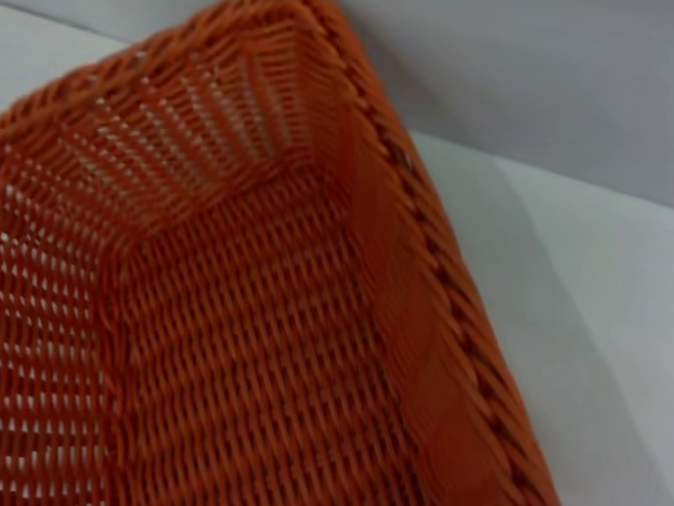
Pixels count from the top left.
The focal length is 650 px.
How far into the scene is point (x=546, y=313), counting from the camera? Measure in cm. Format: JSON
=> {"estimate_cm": 29}
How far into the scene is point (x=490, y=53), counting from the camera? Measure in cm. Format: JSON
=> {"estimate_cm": 27}
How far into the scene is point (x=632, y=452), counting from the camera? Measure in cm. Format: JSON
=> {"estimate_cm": 26}
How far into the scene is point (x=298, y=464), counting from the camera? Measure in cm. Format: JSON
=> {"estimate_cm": 30}
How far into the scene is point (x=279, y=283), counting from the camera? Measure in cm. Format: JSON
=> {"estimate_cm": 35}
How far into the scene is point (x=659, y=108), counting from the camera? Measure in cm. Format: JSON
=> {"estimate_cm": 25}
